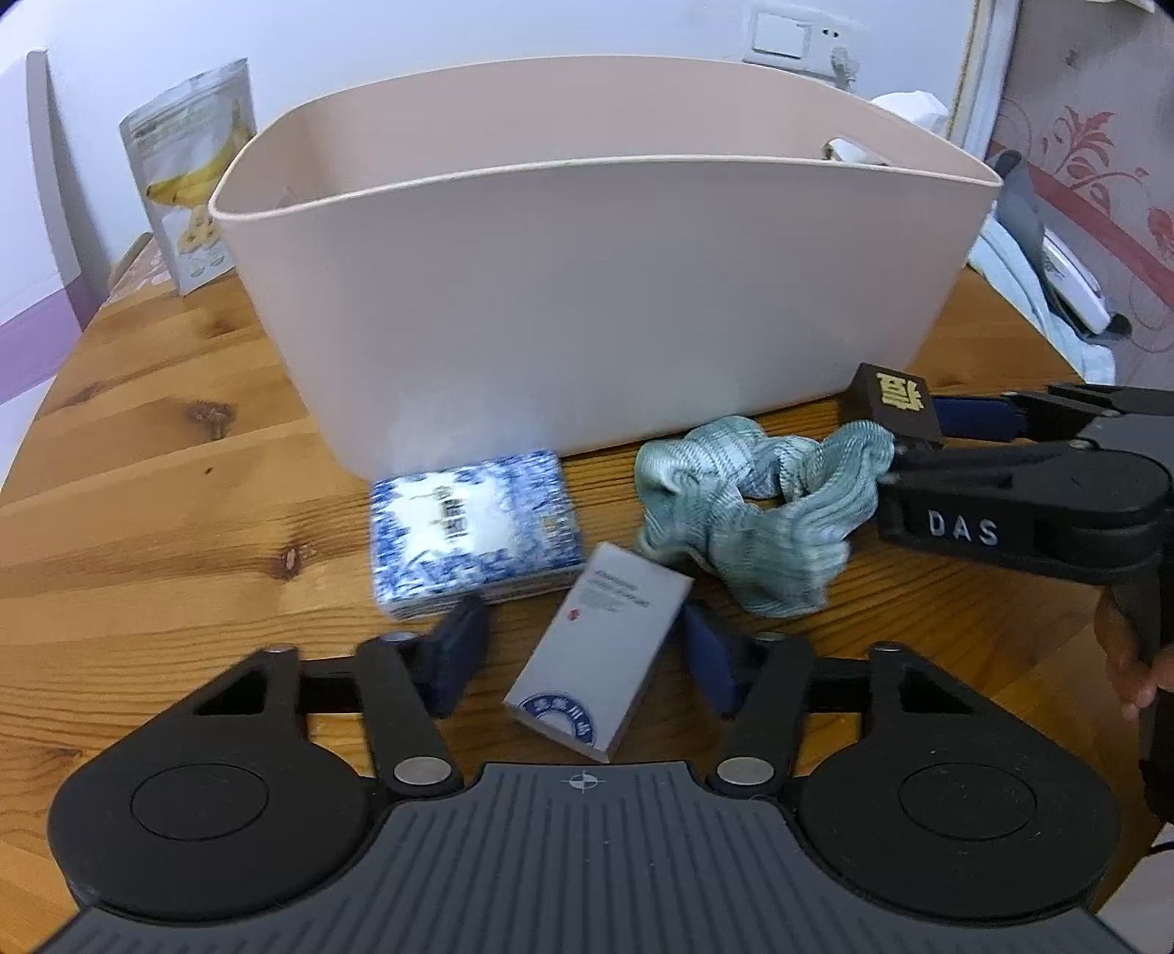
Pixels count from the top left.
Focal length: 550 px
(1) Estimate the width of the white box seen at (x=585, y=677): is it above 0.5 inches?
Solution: Yep
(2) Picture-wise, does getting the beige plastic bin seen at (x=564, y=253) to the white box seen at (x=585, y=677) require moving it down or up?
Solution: Down
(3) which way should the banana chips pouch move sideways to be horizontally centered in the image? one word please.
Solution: Right
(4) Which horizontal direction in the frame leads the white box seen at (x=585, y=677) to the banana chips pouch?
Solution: Left
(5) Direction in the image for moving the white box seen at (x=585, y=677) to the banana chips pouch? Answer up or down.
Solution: Up
